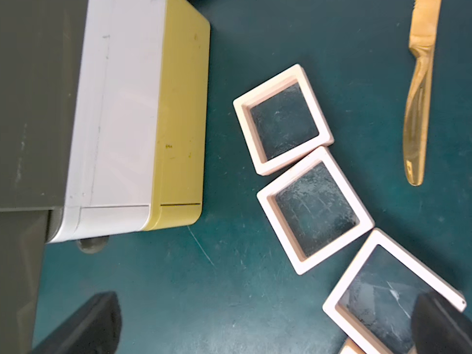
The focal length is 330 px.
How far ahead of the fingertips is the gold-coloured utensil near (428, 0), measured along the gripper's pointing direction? 23.1 centimeters
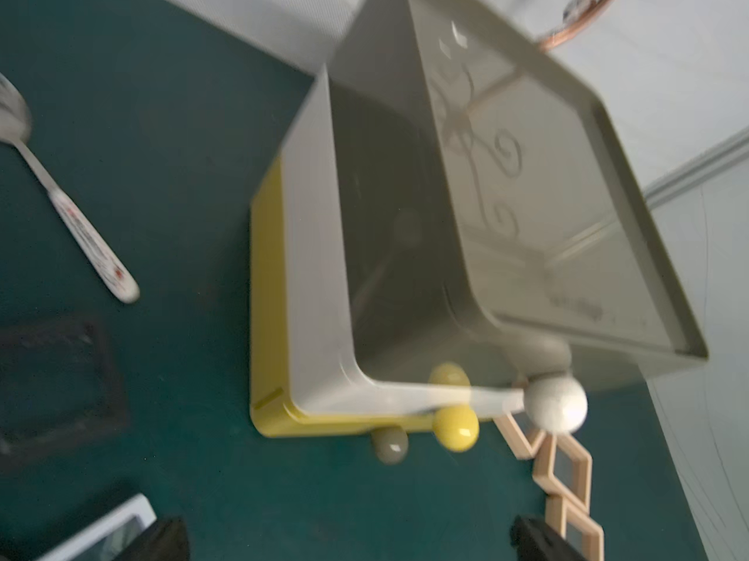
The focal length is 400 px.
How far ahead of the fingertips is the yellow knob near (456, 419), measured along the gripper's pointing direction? 12.9 centimeters
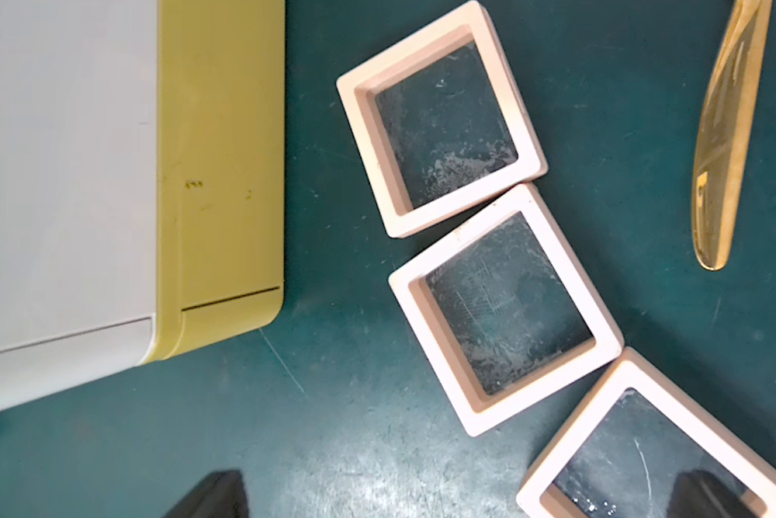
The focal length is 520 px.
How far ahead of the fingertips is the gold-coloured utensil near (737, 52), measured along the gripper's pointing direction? 13.8 centimeters
